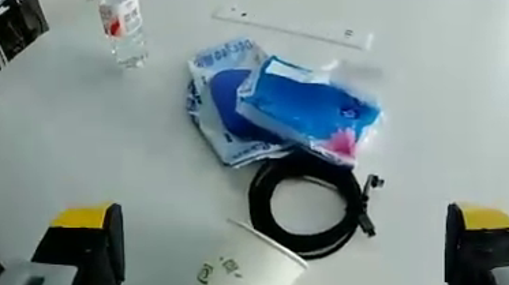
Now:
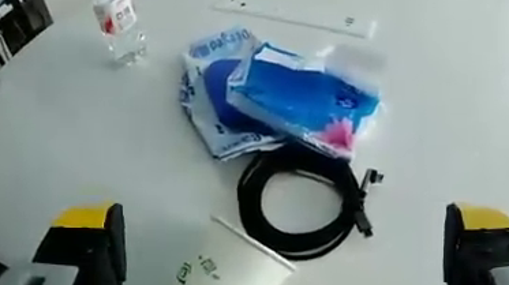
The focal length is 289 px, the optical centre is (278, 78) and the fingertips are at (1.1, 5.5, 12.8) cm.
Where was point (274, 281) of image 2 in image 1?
[290, 278]
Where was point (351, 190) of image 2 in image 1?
[354, 194]
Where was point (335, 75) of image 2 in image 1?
[339, 88]
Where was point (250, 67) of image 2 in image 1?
[258, 79]
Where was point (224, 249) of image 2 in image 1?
[245, 250]
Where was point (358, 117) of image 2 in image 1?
[360, 127]
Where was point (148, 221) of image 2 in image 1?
[160, 225]
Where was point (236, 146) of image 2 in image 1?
[246, 154]
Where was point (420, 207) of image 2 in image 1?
[421, 210]
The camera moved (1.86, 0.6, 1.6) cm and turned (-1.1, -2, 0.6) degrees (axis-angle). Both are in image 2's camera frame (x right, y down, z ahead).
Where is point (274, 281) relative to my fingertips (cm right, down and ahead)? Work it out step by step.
In image 1: (290, 278)
Lens distortion: too large to triangulate
Estimated depth ≈ 15.4 cm
Right of the camera ≈ -0.3 cm
Down from the camera ≈ 13.2 cm
From the fingertips = (right, down, depth) - fingertips = (-0.3, 13.2, 15.4) - (1.1, 5.5, 12.8) = (-1.4, 7.7, 2.6) cm
Would the fingertips close on that exact spot? no
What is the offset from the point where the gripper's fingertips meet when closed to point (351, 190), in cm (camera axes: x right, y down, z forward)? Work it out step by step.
In image 1: (354, 194)
Lens distortion: too large to triangulate
Estimated depth ≈ 24.0 cm
Right of the camera ≈ 6.5 cm
Down from the camera ≈ 10.1 cm
From the fingertips = (right, down, depth) - fingertips = (6.5, 10.1, 24.0) - (1.1, 5.5, 12.8) = (5.4, 4.6, 11.2) cm
Would the fingertips close on that exact spot? no
